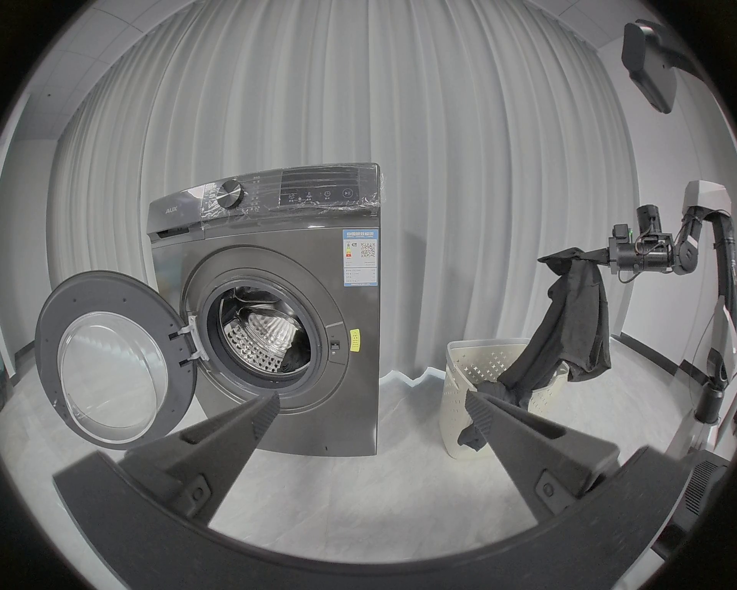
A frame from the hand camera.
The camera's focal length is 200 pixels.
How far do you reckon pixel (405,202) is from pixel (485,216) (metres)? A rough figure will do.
0.35 metres
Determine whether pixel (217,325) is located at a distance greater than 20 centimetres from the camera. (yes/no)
Yes
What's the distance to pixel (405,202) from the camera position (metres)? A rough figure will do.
0.79 metres
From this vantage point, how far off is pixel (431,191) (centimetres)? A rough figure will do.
71 centimetres
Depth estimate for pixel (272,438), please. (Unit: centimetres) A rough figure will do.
53 centimetres
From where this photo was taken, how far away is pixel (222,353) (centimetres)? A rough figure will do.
47 centimetres
